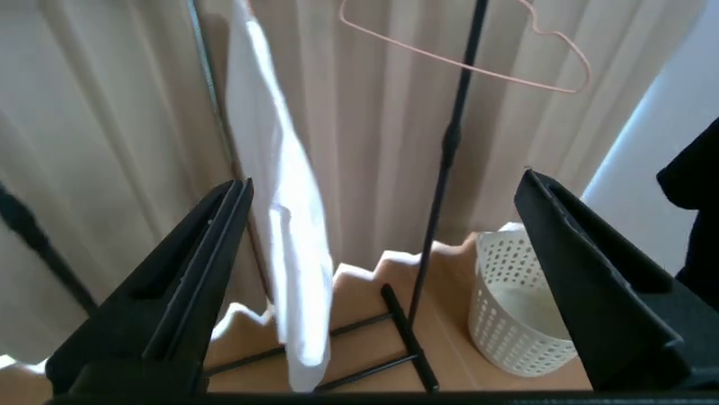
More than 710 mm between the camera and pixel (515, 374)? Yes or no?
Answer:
Yes
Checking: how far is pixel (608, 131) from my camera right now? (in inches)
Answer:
52.7 in
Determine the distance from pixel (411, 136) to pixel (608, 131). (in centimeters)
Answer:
81.4 cm
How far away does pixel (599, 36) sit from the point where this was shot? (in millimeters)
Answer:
1015 mm
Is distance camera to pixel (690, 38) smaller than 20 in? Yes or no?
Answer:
No
